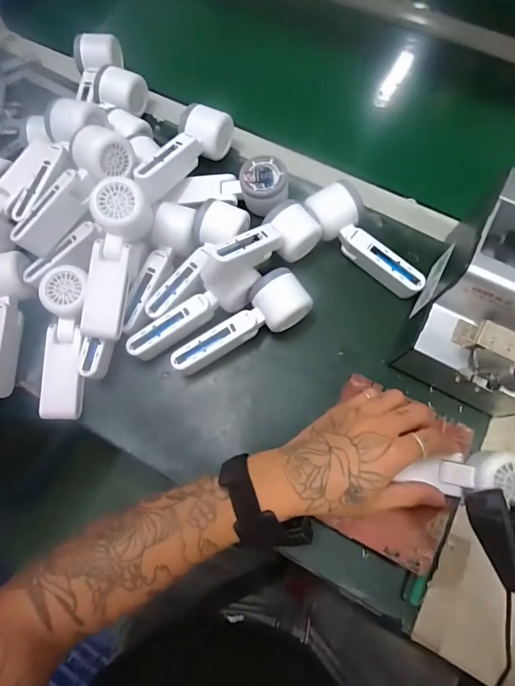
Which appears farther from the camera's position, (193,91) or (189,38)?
(193,91)

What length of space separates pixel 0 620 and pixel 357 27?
1323 mm

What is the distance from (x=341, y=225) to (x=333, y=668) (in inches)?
20.31

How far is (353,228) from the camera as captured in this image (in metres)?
0.468

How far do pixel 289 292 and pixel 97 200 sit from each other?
22.0 centimetres

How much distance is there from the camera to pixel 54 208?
0.430 m

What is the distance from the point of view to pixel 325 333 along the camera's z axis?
0.473 meters

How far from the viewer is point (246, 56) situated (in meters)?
1.017

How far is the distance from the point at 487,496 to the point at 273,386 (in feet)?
0.727

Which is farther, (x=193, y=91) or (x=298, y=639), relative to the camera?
(x=193, y=91)

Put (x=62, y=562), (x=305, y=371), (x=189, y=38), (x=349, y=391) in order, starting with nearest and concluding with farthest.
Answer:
(x=62, y=562), (x=349, y=391), (x=305, y=371), (x=189, y=38)

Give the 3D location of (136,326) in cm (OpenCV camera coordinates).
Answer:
(-13.5, -1.9, 44.6)

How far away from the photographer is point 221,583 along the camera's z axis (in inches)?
21.01

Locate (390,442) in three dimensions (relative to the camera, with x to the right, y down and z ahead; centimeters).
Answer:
(10.7, 8.0, 33.2)

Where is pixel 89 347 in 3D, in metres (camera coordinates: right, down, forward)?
(-0.183, 0.004, 0.434)

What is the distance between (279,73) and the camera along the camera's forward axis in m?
1.090

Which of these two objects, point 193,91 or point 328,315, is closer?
point 328,315

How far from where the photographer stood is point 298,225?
460mm

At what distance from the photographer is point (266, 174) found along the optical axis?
47.5 centimetres

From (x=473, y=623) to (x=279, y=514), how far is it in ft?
0.764

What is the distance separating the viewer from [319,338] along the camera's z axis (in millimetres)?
471

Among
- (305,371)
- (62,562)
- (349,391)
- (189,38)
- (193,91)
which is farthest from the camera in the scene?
(193,91)

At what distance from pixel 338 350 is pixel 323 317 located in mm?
43
